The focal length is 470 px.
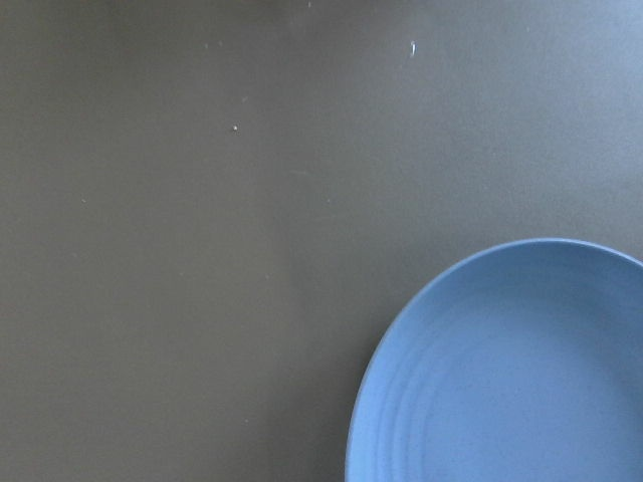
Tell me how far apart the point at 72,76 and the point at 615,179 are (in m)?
0.325

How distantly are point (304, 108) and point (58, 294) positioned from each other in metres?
0.162

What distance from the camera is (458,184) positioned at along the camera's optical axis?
0.901 feet

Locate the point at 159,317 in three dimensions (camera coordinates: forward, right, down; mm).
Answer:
(233, -81, 37)

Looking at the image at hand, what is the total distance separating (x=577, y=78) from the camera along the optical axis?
0.304 m

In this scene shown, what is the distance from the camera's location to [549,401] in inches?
10.00

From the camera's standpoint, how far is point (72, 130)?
244 mm

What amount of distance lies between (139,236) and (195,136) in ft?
0.204

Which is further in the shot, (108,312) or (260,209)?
(260,209)

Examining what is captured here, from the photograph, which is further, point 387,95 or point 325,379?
point 387,95

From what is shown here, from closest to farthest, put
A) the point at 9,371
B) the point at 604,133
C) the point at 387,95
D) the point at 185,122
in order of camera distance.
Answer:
the point at 9,371 < the point at 185,122 < the point at 387,95 < the point at 604,133

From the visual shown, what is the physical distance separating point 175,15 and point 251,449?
23.9cm

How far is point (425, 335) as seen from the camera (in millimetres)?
242

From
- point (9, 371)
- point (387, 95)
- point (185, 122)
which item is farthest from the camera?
point (387, 95)

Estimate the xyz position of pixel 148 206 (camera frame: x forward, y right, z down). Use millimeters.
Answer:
(243, -90, -19)

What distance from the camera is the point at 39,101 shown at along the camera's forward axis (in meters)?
0.244

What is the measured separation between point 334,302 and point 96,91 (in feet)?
0.558

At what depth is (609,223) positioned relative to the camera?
0.941 ft

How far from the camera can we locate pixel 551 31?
0.308 meters

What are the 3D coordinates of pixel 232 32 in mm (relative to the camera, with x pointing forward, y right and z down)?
(270, -52, -122)

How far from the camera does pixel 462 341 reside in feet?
0.824

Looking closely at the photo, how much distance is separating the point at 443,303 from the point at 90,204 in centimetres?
18.7

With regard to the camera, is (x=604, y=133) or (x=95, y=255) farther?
(x=604, y=133)
